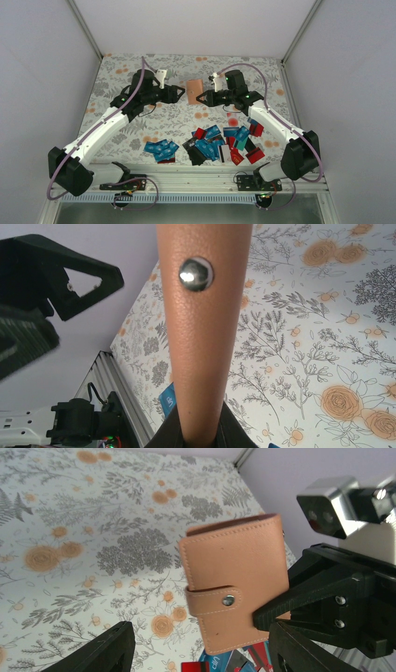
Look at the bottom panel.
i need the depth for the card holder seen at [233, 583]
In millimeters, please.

About 153 millimeters.

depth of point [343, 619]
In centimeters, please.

About 15.2 centimeters.

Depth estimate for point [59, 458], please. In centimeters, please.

About 41.5 centimeters.

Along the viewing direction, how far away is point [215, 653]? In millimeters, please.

About 171 millimeters.

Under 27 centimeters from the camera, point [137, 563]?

No.

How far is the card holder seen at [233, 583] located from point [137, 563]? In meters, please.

About 0.275 meters.

